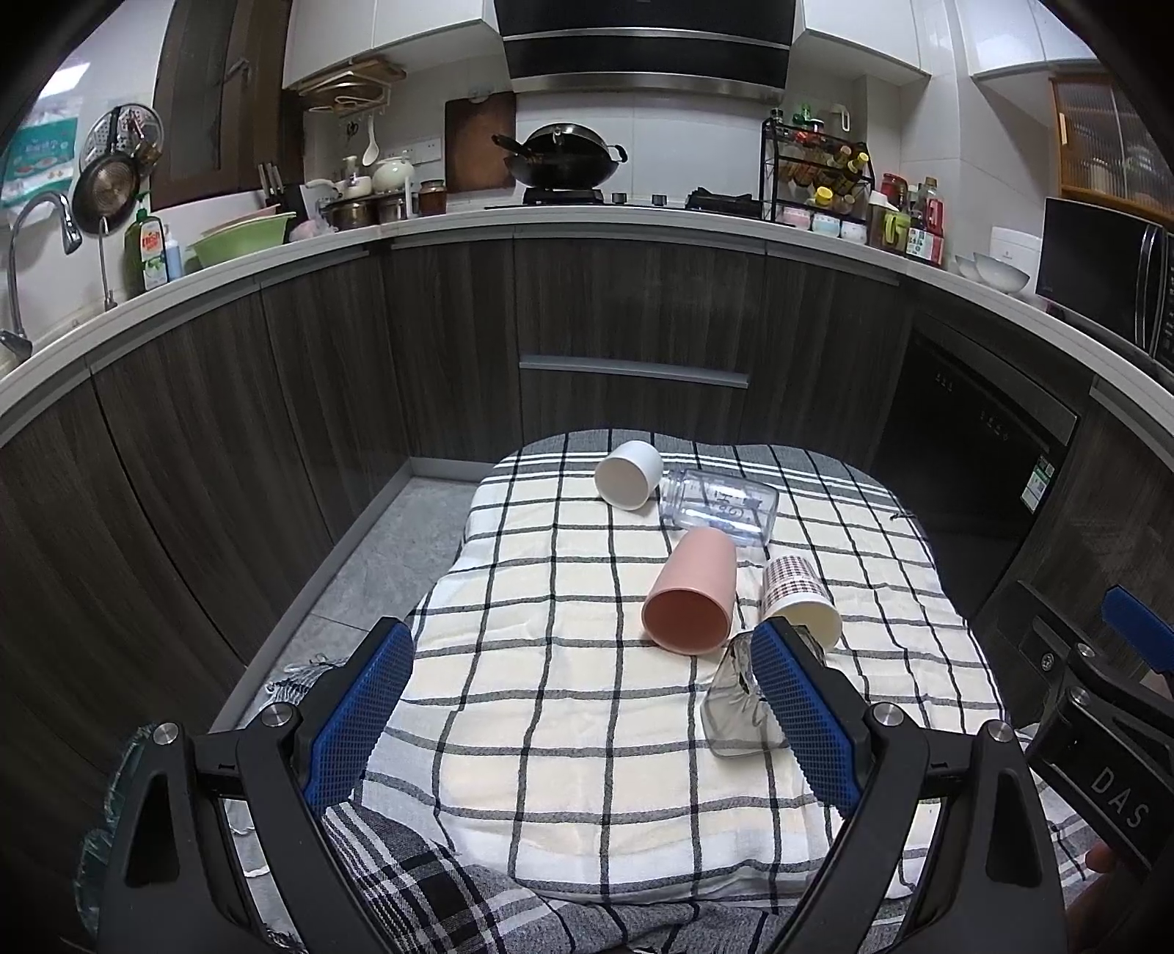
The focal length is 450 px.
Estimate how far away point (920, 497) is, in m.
0.800
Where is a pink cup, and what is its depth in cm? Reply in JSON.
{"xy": [690, 591], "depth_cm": 34.9}
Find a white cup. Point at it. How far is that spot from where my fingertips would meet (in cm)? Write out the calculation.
Where the fingertips would meet: at (581, 616), depth ≈ 13.1 cm
White cup: at (628, 474), depth ≈ 49.4 cm
Forward = object depth - fingertip depth = 49.4 - 13.1 = 36.3 cm
Right of the fingertips ≈ 5.1 cm
Down from the fingertips ≈ -6.2 cm
Straight-line distance = sqrt(forward^2 + right^2 + down^2) = sqrt(36.3^2 + 5.1^2 + (-6.2)^2) = 37.2 cm
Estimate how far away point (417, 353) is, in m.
1.148
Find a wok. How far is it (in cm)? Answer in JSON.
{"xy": [562, 162], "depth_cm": 94.0}
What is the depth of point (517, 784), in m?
0.261
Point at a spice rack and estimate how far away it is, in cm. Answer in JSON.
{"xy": [819, 173], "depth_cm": 96.8}
